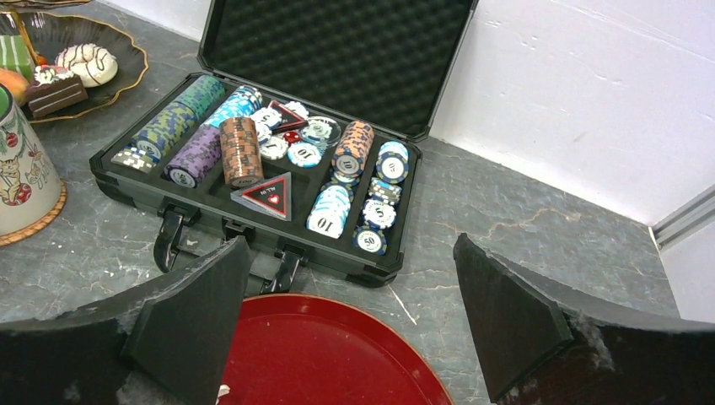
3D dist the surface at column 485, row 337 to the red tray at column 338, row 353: 256 mm
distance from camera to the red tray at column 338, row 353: 345 mm
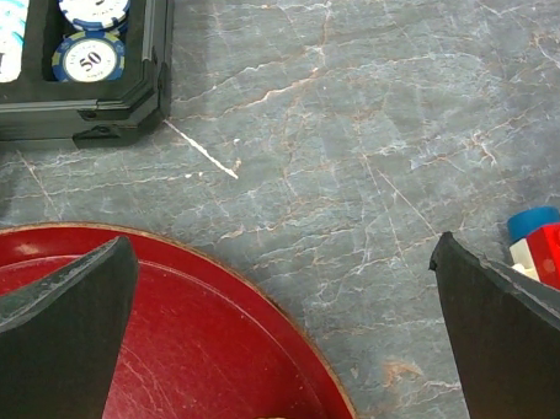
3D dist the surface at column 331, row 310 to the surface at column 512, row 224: 107 mm
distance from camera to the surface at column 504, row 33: 340 mm
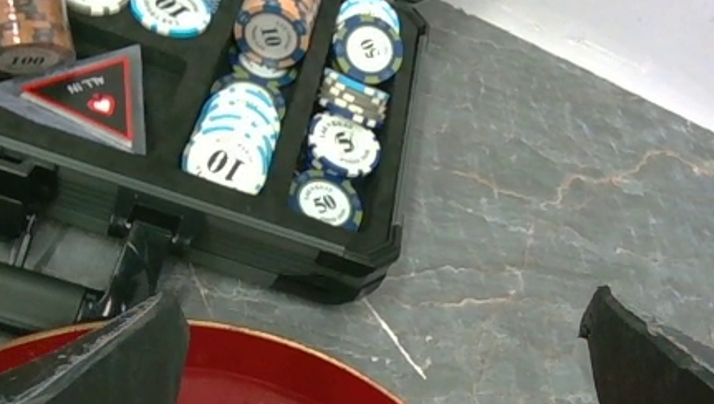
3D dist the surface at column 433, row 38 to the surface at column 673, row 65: 216 mm
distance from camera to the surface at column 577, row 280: 435 mm
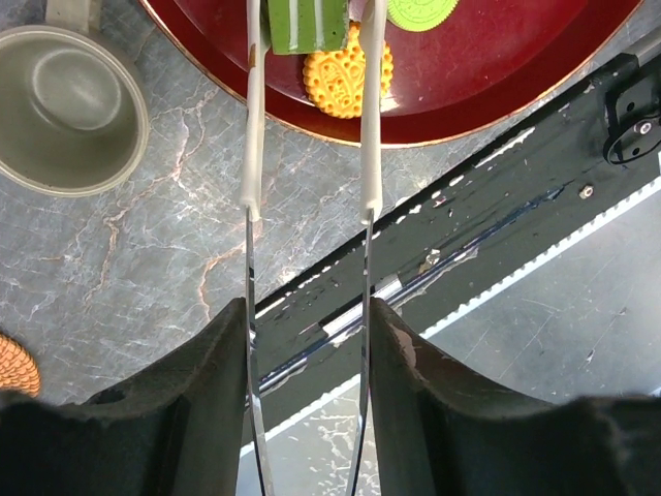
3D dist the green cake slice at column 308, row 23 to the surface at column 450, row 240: 211 mm
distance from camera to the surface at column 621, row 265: 414 mm
